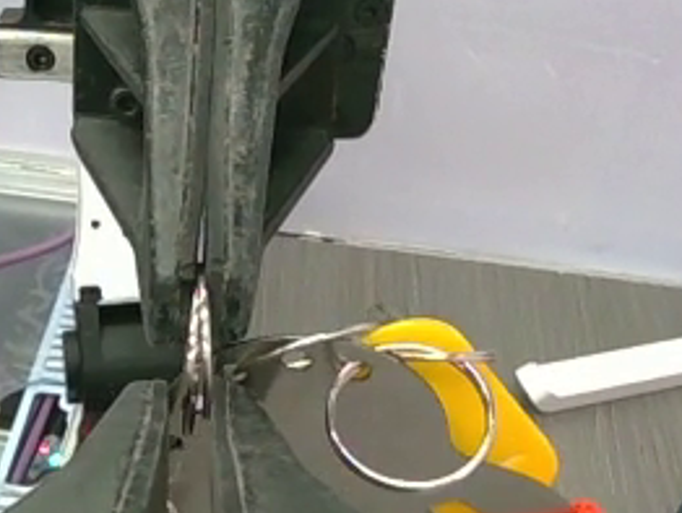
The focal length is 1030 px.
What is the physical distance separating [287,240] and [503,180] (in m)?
0.192

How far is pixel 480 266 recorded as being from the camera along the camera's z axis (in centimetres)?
87.2

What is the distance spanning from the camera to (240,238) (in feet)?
0.453

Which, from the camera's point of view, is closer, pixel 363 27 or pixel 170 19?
pixel 170 19

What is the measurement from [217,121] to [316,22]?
5.2cm

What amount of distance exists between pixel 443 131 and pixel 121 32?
703 mm

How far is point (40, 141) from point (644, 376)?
52.3 cm

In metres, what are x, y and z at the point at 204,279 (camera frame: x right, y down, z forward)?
(-0.019, 0.003, 0.137)

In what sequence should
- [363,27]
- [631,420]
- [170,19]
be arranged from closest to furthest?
[170,19] < [363,27] < [631,420]

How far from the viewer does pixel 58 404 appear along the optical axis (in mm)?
691

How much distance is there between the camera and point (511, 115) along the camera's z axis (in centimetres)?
85.9

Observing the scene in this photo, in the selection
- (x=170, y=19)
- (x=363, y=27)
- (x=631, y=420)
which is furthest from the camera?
(x=631, y=420)

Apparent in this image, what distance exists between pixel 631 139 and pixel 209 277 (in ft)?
2.556

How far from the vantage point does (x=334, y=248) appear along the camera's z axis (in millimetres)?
865

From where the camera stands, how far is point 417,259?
0.867 meters

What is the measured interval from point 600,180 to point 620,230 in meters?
0.057

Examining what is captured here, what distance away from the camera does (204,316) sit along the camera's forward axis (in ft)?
0.449

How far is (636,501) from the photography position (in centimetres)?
70.4

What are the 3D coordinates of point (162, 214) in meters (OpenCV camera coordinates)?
(-0.024, -0.006, 0.138)

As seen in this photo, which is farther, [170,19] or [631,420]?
[631,420]

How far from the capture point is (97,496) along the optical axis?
9.5 centimetres

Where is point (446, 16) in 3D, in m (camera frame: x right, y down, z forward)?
(0.078, -0.183, 0.806)
